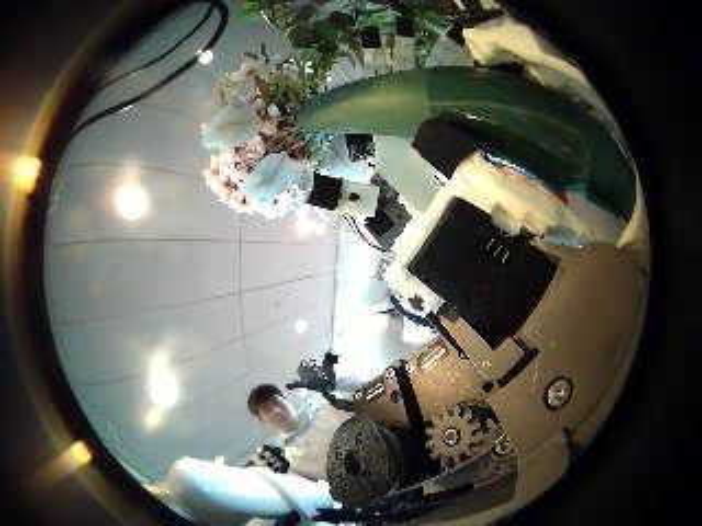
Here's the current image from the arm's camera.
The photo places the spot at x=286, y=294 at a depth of 207 cm.
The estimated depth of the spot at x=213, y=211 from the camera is 116 cm.
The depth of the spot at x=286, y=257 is 202 cm.
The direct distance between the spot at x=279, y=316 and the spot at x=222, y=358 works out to 87 cm.
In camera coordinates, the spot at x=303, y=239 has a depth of 227 cm.
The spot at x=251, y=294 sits 160 cm from the camera.
